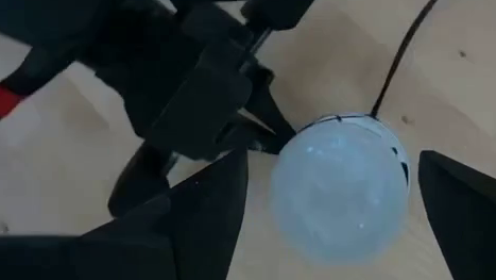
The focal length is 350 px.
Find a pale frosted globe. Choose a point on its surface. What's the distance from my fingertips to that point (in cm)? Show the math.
Where the fingertips would meet: at (332, 159), depth: about 10.9 cm
Pale frosted globe: at (341, 186), depth: about 14.1 cm
Ahead = object depth - fingertip depth = 14.1 - 10.9 = 3.2 cm
Right of the fingertips: about 0.7 cm
Down from the fingertips: about 1.6 cm
Total distance = sqrt(ahead^2 + right^2 + down^2) = sqrt(3.2^2 + 0.7^2 + 1.6^2) = 3.6 cm
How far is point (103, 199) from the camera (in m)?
0.306
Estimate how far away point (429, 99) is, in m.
0.283
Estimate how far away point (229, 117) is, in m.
0.173
